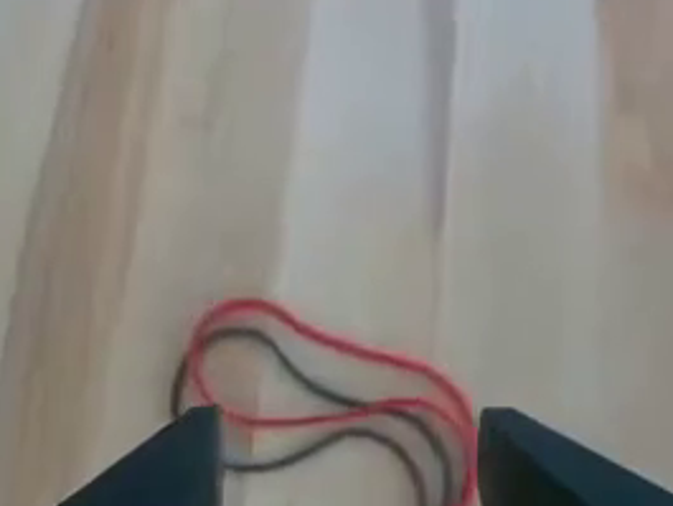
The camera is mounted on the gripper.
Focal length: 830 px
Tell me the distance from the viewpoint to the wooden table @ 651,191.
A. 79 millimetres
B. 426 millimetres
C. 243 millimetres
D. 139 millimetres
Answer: C
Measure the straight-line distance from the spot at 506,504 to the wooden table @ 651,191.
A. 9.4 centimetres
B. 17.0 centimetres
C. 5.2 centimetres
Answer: B
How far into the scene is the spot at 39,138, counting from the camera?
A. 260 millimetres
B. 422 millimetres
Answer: A
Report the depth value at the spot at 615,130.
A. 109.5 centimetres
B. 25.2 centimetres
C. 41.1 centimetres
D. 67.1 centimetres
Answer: B
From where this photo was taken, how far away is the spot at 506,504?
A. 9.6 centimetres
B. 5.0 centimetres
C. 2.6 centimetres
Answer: A
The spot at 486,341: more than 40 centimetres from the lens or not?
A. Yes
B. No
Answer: B
